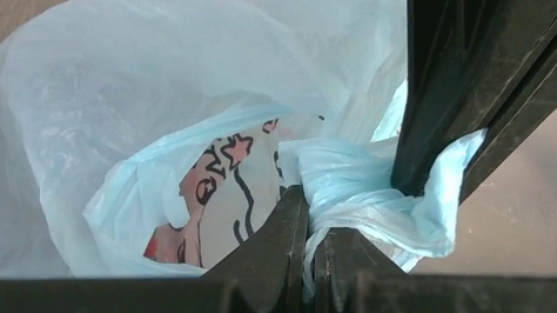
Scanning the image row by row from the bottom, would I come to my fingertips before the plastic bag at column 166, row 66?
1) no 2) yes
2
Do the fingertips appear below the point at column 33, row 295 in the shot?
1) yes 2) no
2
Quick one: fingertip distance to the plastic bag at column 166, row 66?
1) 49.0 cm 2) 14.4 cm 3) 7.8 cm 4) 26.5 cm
2
